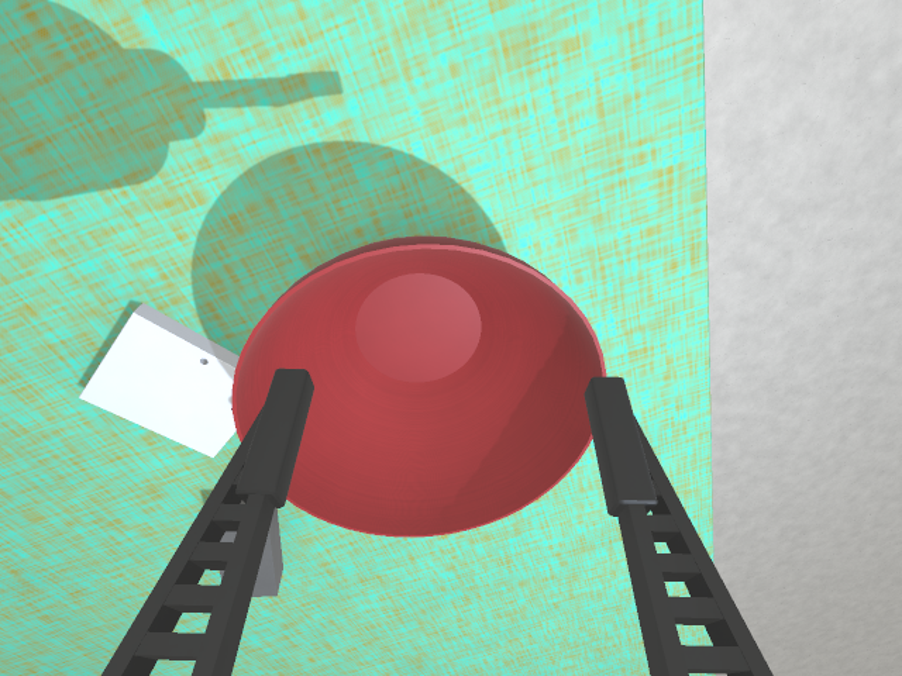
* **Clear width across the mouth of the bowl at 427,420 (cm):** 20
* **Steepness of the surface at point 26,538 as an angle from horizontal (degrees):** 0
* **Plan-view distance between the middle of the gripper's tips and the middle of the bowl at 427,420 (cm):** 10
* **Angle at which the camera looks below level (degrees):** 59
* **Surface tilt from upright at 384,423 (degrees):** 37
